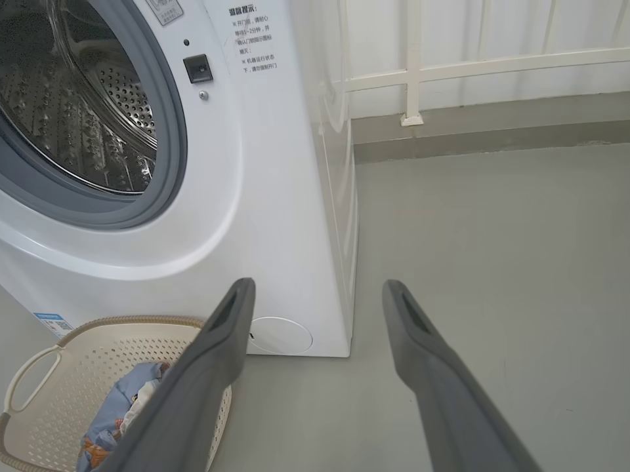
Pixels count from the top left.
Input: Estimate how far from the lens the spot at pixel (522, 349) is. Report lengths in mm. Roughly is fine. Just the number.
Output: 496
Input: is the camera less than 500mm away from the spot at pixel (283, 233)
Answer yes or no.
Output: Yes
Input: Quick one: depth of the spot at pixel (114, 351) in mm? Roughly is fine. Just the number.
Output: 530
